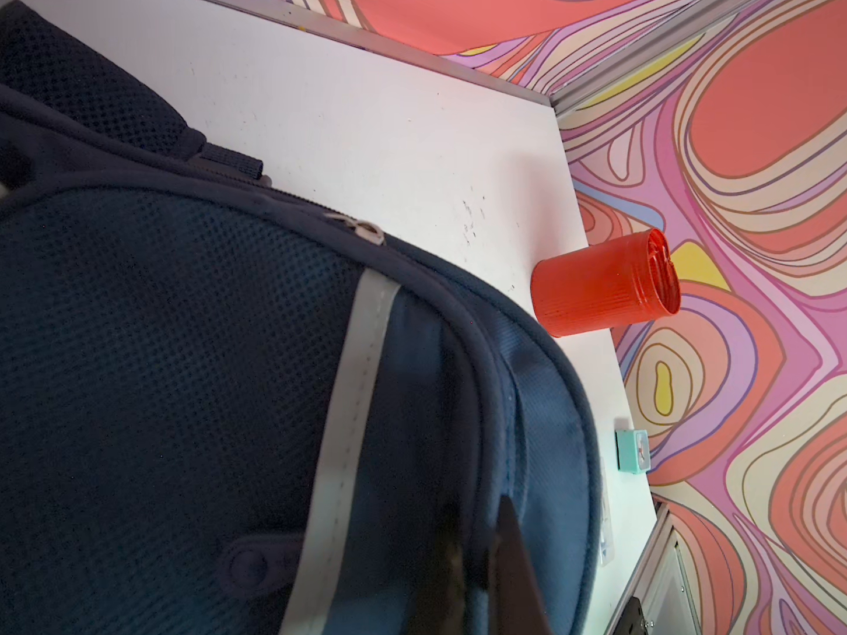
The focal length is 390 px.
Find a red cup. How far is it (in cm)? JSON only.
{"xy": [603, 284], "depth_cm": 46.2}
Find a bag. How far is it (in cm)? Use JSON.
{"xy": [136, 387], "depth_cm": 9.2}
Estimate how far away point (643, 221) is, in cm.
68.1
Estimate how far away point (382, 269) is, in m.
0.099
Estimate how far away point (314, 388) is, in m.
0.095
